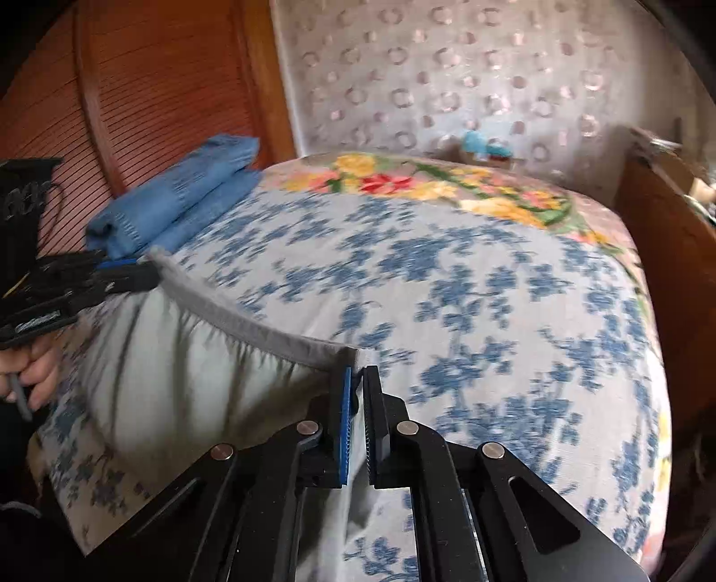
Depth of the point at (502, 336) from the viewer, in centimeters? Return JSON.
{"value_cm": 16.7}
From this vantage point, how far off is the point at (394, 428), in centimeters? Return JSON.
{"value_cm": 8.4}
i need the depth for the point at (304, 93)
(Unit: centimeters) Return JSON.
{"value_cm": 158.8}
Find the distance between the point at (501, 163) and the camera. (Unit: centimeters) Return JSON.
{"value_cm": 129.2}
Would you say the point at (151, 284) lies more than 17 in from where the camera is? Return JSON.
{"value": false}
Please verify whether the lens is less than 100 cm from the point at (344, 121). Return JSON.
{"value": false}
